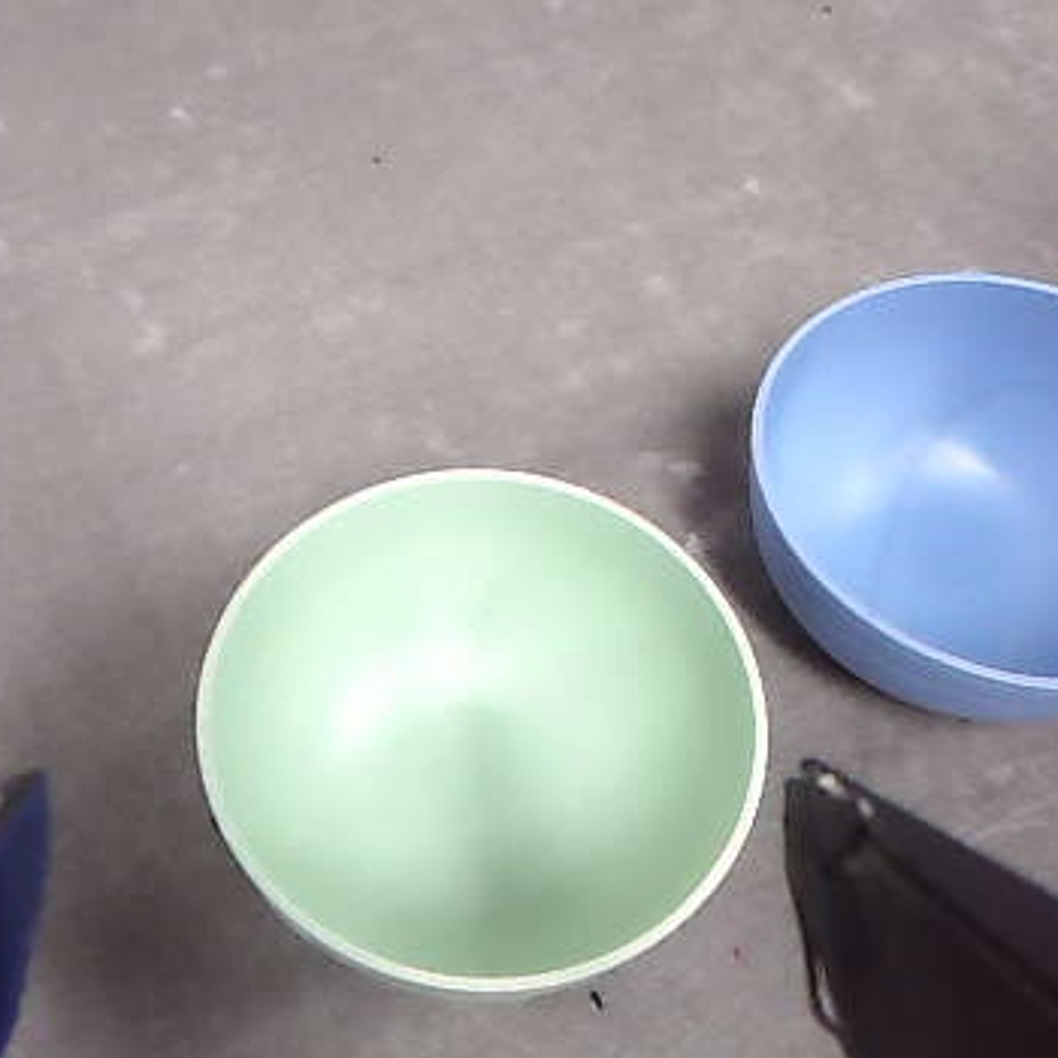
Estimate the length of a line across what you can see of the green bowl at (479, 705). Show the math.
True span: about 14.8 cm
Opposite edges: (197, 731), (766, 731)
Span in pixels = 766 - 197 = 569 px
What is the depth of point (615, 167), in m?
0.58
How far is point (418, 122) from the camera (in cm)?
59.8
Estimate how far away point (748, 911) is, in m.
0.10
